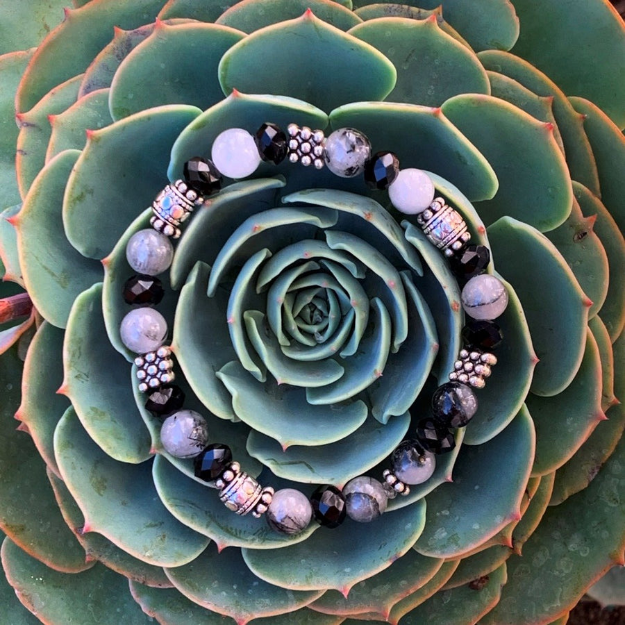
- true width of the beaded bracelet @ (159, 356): 71 mm.
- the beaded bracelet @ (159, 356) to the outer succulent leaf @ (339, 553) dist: 49 mm.
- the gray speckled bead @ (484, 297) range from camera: 177 mm.
